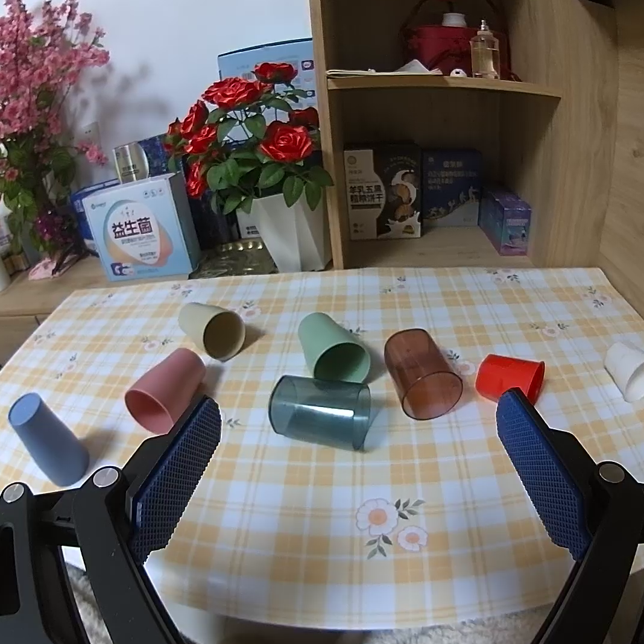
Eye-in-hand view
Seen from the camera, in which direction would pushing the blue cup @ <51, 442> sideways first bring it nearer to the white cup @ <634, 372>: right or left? Right.
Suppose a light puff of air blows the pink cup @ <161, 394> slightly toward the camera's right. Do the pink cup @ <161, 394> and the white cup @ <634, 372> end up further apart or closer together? Closer together.
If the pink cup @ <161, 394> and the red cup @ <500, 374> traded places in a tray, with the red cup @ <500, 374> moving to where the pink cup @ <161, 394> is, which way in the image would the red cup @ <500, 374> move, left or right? Left.
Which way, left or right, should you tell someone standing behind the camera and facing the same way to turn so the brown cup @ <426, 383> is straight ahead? Right.
